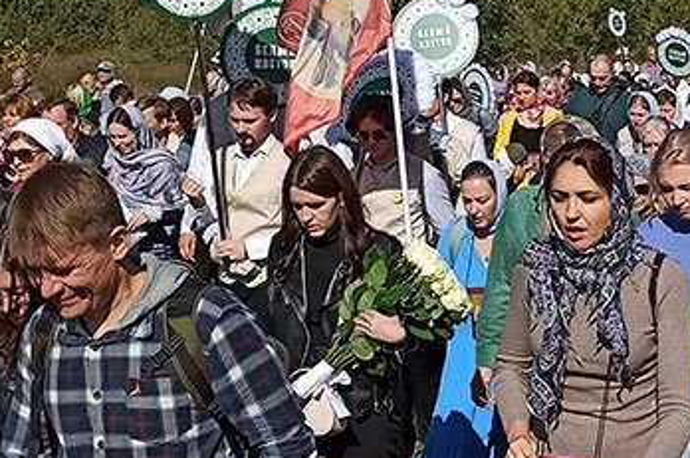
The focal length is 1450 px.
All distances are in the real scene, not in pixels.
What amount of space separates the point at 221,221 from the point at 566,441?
10.0 ft

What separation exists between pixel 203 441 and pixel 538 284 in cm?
148

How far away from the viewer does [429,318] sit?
4946 mm

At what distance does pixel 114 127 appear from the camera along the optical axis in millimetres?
9186

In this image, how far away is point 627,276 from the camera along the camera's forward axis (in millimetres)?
4186

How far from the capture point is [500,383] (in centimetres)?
446

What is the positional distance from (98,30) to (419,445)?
44.7m

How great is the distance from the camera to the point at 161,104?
11352mm

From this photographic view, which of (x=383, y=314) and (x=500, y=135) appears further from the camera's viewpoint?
(x=500, y=135)

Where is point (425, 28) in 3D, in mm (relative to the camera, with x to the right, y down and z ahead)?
(628, -1567, 11291)

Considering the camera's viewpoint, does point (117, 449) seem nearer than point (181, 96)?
Yes

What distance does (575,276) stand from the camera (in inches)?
167

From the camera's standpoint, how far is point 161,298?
3.16 meters

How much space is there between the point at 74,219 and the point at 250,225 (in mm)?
3933

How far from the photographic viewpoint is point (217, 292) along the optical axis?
3.21 metres

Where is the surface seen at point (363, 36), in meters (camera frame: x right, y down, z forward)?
(0.09, -0.97, 7.25)

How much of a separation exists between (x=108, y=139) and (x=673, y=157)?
18.9 feet

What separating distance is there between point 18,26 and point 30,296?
46099 millimetres

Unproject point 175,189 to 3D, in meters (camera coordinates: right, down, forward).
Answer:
(-0.92, -0.22, 7.84)

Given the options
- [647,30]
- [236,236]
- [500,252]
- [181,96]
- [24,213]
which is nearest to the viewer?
[24,213]

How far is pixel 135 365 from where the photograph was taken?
123 inches

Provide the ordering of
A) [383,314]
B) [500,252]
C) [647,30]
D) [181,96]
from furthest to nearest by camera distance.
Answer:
[647,30], [181,96], [500,252], [383,314]

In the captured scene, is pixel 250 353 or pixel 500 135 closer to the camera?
pixel 250 353
